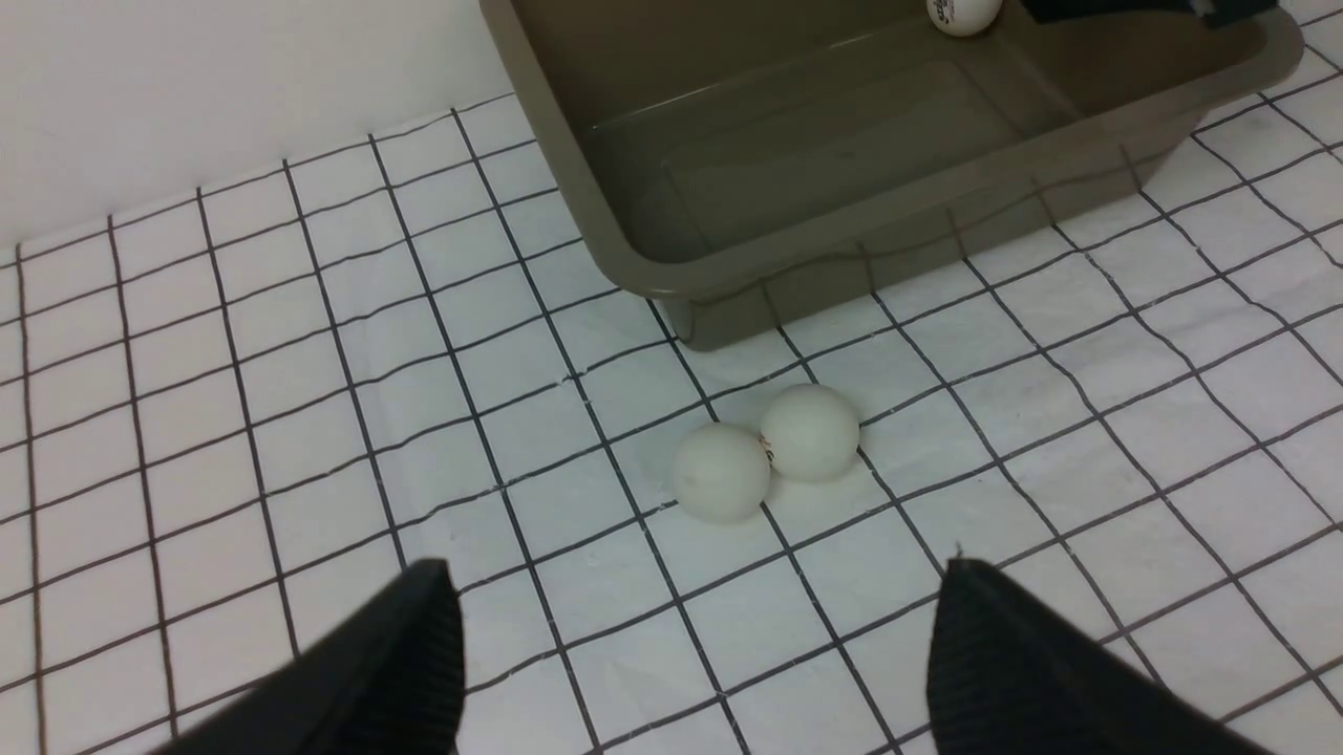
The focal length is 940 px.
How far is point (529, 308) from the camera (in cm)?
45.4
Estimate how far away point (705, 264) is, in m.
0.344
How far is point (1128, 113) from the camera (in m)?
0.368
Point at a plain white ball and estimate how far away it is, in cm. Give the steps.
Position in the image: (809, 426)
Endpoints: (761, 433), (859, 433)
Apparent span = 859 − 761 = 98 px
Real span ≈ 3.9 cm
Depth = focal length × real span ÷ apparent span = 940 × 3.9 ÷ 98 = 37.4 cm
